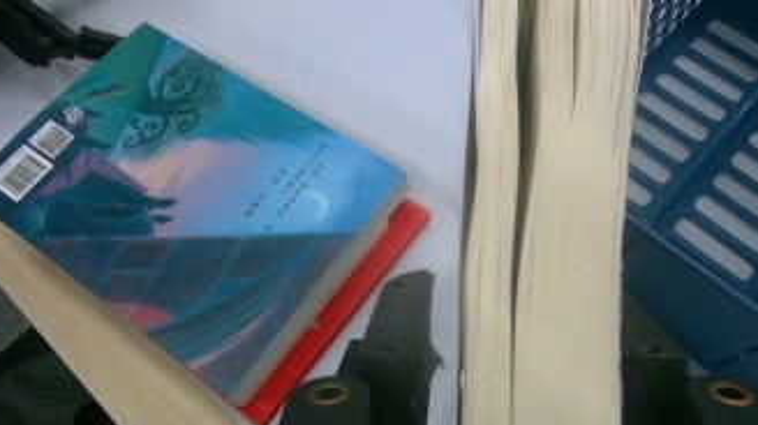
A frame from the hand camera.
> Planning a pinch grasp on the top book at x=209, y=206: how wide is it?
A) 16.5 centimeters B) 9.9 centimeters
A) 16.5 centimeters
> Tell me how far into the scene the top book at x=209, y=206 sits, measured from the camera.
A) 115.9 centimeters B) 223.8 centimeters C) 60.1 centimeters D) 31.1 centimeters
D) 31.1 centimeters
